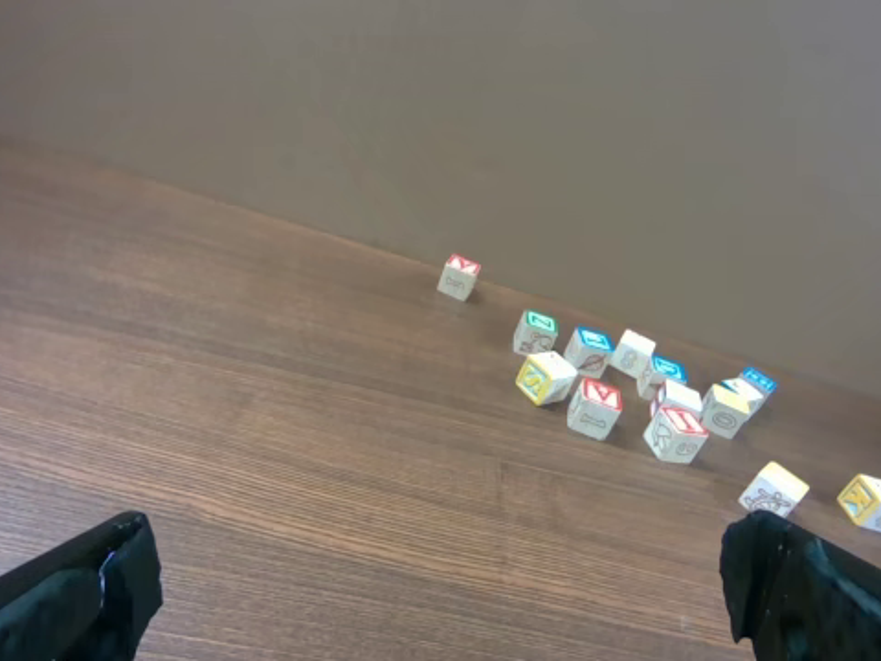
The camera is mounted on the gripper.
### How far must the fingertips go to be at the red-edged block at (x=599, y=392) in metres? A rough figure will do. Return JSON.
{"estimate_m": 0.37}

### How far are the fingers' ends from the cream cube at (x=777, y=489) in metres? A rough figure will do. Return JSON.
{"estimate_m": 0.40}

